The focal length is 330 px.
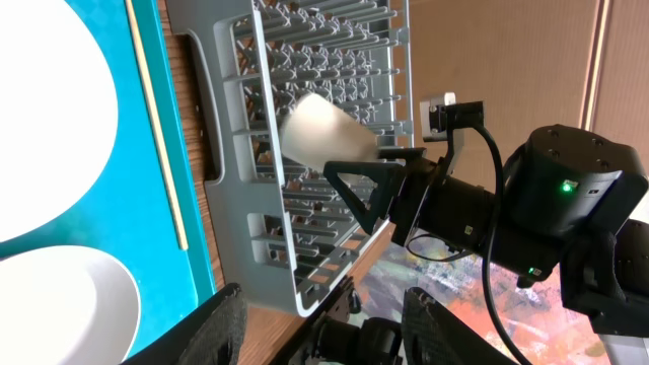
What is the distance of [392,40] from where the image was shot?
0.684 m

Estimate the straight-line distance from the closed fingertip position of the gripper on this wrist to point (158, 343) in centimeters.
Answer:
4.6

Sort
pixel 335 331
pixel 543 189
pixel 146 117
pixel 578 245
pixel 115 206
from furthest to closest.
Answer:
pixel 335 331 → pixel 146 117 → pixel 115 206 → pixel 578 245 → pixel 543 189

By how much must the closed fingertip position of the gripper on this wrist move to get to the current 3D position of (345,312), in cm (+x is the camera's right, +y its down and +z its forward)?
(3.9, 21.9, 54.7)

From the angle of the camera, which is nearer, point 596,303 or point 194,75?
point 596,303

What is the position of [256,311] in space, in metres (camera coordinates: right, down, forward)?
(-0.095, 0.176, 0.450)

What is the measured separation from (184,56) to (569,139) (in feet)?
1.135

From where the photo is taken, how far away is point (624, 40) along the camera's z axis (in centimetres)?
67.8

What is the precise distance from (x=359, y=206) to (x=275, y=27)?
237mm

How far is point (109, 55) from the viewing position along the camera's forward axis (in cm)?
27.2

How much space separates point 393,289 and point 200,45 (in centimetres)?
103.7

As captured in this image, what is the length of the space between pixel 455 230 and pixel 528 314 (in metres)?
0.849

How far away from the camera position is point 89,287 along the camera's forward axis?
26.1 cm

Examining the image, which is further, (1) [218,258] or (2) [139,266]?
(1) [218,258]

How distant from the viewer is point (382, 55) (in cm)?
69.5

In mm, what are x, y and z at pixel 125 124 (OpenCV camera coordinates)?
(-175, -52, 286)

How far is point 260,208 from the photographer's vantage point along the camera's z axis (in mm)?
343

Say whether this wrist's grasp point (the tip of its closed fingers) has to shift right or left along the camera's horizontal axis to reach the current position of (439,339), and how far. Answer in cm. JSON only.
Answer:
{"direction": "right", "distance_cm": 2.4}

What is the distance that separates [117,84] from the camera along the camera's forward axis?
0.914 ft

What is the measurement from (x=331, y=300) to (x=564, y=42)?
751 mm

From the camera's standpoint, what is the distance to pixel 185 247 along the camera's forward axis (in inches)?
13.45

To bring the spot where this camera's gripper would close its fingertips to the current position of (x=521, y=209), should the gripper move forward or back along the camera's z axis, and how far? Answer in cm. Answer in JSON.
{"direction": "forward", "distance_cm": 14.5}

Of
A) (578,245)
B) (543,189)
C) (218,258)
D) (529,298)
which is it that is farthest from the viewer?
(529,298)

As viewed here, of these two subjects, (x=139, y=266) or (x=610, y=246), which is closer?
(x=610, y=246)

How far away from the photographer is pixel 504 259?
10.45 inches

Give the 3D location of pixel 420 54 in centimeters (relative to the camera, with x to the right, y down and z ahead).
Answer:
(25.2, -34.3, 87.2)

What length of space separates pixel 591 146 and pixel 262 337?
43.5 cm
